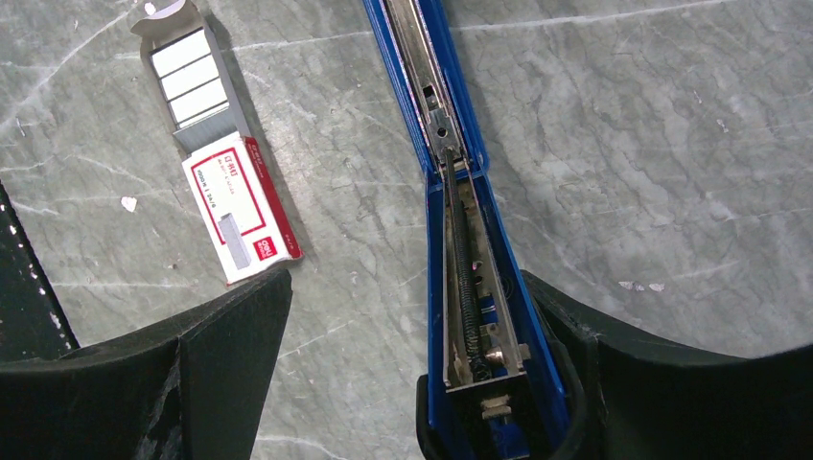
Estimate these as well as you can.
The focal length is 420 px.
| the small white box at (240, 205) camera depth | 20.7 cm |
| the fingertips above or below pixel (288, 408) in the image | above |
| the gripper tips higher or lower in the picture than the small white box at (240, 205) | lower |
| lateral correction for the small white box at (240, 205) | left |
